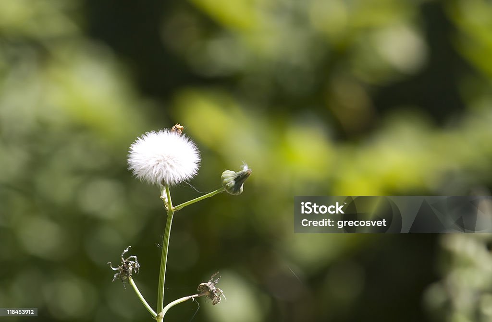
The span of the white fluffy seed ball from edge to edge is 3.4 cm.
The length of the stem branch at column 165, row 253 is about 5.3 cm.
The camera sees the stem branch at column 165, row 253 at a depth of 29.0 cm.
Measured in 3D, the distance from the green flower bud at column 235, row 180 to the white fluffy seed ball at column 164, row 158 is 3.9 cm.
